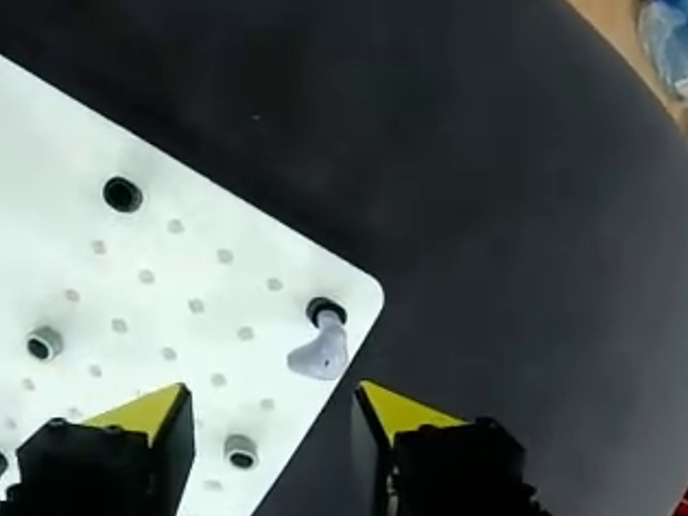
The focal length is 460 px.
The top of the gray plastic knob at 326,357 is 0.039m above the table.
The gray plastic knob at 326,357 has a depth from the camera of 0.126m.
